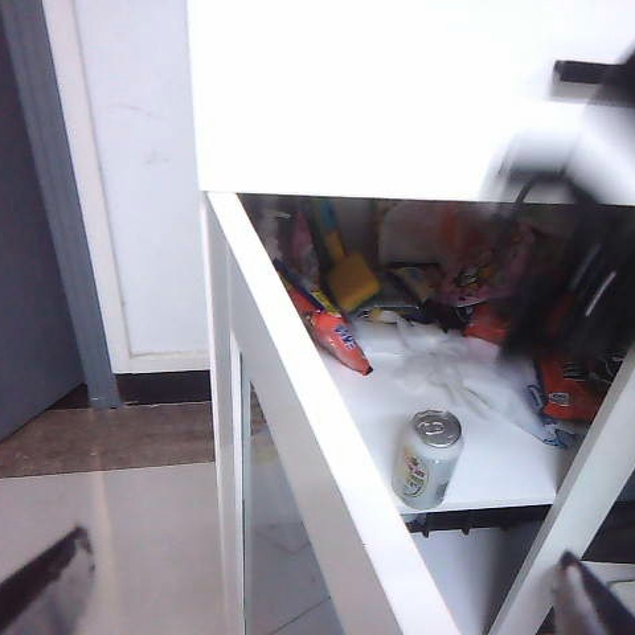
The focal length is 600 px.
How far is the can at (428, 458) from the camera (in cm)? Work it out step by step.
Physical size ~ 6.7 cm
Edge pixels: (398, 447), (454, 468)
Size in the image = sqrt((454 - 398)**2 + (468 - 447)**2) = 60 px
Distance from the camera = focal length * physical size / size in the image = 600 * 6.7 / 60 = 67.0 cm
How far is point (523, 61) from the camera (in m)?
0.40
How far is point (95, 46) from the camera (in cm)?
99.2
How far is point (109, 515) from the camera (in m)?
1.27
